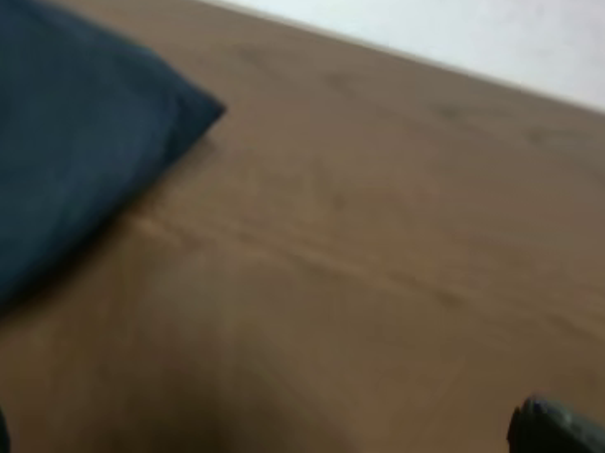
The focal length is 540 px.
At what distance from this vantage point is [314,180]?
1.278ft

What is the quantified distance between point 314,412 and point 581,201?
0.34 m

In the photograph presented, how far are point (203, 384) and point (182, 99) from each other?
0.15 meters

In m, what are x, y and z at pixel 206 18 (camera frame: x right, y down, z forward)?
(-0.096, -0.205, 0.527)

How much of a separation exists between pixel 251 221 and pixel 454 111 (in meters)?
0.28

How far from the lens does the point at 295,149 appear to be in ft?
1.34

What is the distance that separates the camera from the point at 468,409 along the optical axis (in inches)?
11.35

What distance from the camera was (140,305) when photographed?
0.888 ft

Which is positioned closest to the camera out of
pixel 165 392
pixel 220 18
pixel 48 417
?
pixel 48 417

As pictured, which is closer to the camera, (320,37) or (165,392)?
(165,392)

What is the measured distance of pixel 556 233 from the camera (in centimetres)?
43.1

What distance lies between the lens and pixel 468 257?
37.7cm

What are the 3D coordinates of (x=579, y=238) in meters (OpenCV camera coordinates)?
(0.216, 0.009, 0.436)

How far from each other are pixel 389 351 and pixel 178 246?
13.3cm

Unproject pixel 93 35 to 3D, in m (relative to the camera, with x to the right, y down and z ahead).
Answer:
(-0.120, -0.109, 0.299)

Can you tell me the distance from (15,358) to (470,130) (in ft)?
1.40

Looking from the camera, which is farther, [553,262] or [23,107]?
[553,262]

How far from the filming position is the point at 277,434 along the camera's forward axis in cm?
24.5

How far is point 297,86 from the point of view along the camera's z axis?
1.571 ft

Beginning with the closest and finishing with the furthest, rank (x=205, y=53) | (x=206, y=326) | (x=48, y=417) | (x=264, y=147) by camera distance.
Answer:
(x=48, y=417) < (x=206, y=326) < (x=264, y=147) < (x=205, y=53)

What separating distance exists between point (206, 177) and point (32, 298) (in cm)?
14.3

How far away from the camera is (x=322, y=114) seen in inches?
17.95

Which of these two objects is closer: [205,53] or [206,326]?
[206,326]
